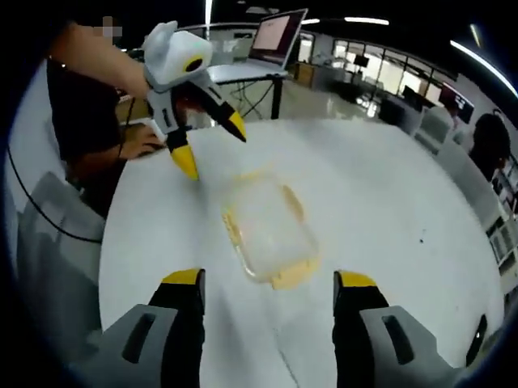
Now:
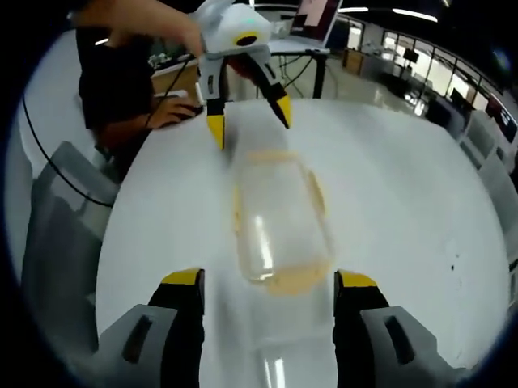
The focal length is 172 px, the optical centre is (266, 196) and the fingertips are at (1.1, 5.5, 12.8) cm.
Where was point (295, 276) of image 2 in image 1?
[290, 271]
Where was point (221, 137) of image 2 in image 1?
[192, 166]
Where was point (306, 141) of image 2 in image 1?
[274, 160]
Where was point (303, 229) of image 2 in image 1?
[288, 233]
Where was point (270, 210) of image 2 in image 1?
[257, 222]
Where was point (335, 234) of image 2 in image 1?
[317, 235]
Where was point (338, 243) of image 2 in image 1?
[321, 242]
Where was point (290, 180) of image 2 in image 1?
[269, 196]
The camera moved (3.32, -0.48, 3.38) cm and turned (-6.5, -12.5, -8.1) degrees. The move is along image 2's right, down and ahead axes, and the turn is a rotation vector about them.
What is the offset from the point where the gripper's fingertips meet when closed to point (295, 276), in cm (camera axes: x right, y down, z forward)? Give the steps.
Same point in image 1: (290, 271)
Lens distortion: small
Corrected for the turn = (290, 271) rotated by (6.5, 12.5, 8.1) degrees = (318, 257)
Shift in x = 318 - 295 = 23 px
Pixels from centre = 318 - 266 = 52 px
Depth = (focal length · move right - pixels from centre · move ahead) / shift = (172 · 3.32 - 52 · 3.38) / 23 = (571.04 - 175.76) / 23 = 395.28 / 23 = 17.2 cm
Right of the camera ≈ 3.2 cm
Down from the camera ≈ 8.7 cm
From the fingertips = (right, down, depth) - fingertips = (3.2, 8.7, 17.2) - (1.1, 5.5, 12.8) = (2.1, 3.2, 4.4) cm
Between the fingers? no
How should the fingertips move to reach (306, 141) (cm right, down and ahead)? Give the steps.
Same point in image 1: (274, 160)
Lens distortion: too large to triangulate
Estimated depth ≈ 29.4 cm
Right of the camera ≈ 7.2 cm
Down from the camera ≈ -10.1 cm
From the fingertips = (right, down, depth) - fingertips = (7.2, -10.1, 29.4) - (1.1, 5.5, 12.8) = (6.1, -15.6, 16.6) cm
Between the fingers? no
